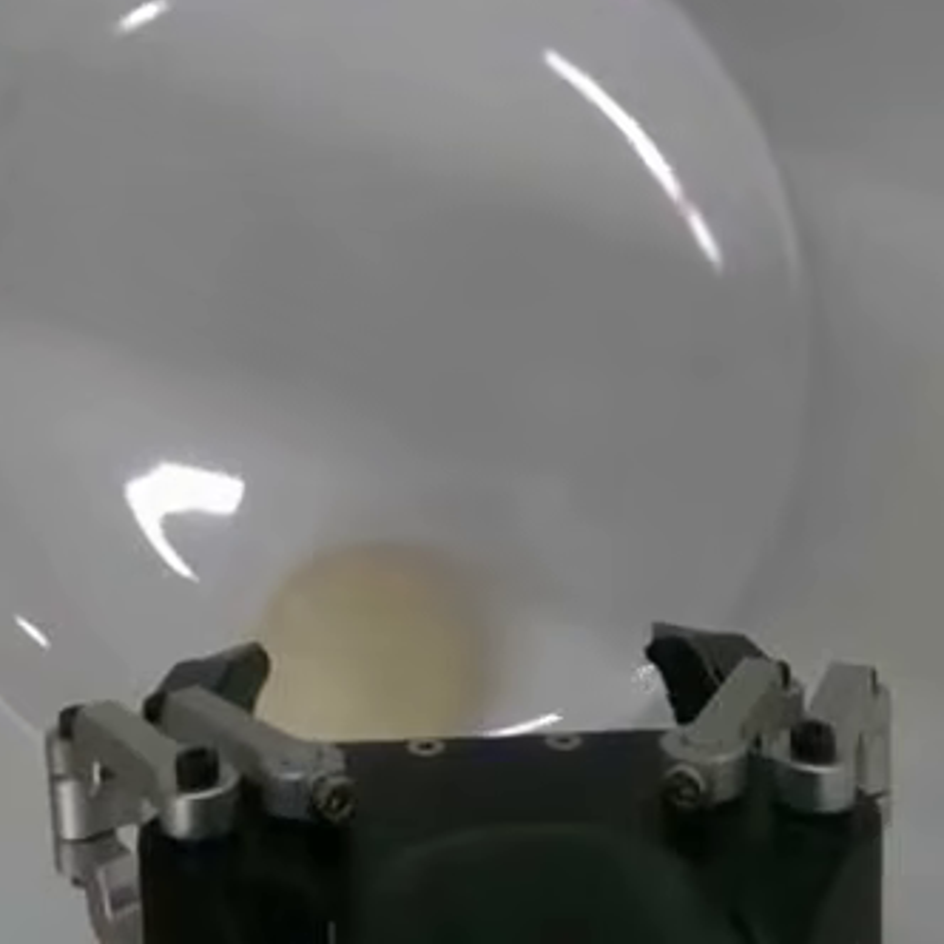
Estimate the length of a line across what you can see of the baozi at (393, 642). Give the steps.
Real size ≈ 7.8 cm
Edges: (263, 642), (487, 642)
Apparent size = 487 - 263 = 224 px
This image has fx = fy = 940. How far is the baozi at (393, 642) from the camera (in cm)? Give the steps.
Distance from the camera = focal length × real size / apparent size = 940 × 7.8 / 224 = 32.7 cm
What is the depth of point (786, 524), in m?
0.339
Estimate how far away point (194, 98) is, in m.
0.310
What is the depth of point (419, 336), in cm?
32.5
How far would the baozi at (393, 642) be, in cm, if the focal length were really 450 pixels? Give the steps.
Distance from the camera = focal length × real size / apparent size = 450 × 7.8 / 224 = 15.7 cm
